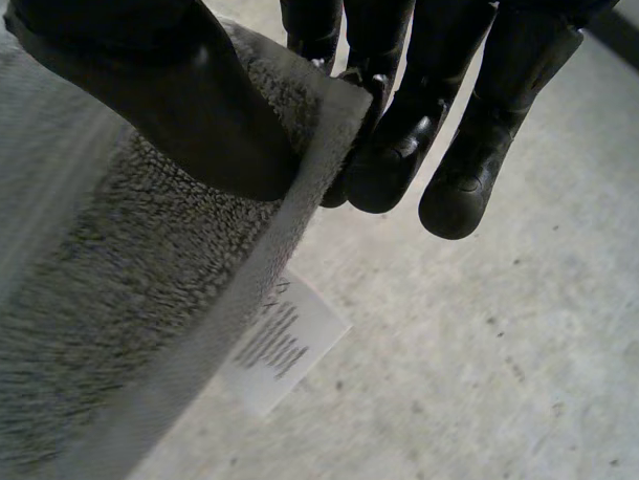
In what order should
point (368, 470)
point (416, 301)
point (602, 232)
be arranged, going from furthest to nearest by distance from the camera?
point (602, 232), point (416, 301), point (368, 470)

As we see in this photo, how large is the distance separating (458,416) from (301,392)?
21.9 centimetres

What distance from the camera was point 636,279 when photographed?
2.502 ft

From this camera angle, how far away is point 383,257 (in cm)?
63.2

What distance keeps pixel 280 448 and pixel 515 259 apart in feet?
1.61

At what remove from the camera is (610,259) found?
76.7 centimetres

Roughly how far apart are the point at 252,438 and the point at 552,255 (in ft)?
1.94

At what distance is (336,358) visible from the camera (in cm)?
54.0

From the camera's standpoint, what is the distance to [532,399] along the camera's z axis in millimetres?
592

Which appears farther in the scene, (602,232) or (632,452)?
(602,232)

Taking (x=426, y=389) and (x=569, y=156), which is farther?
(x=569, y=156)

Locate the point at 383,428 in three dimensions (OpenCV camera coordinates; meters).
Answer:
(0.081, 0.237, 0.518)

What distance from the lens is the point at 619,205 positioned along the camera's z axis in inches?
33.28

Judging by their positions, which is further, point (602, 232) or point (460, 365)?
point (602, 232)

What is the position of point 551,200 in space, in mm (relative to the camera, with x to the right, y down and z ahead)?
(452, -76, 797)

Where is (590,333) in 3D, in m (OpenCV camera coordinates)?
(0.446, 0.155, 0.674)

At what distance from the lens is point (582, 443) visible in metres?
0.58

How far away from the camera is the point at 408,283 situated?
0.62 m

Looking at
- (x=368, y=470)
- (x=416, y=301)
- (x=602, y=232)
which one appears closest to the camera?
(x=368, y=470)

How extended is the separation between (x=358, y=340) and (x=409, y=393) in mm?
96

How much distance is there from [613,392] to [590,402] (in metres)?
0.05

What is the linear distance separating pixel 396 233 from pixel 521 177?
0.33 m

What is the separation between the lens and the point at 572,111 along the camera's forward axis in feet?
3.10
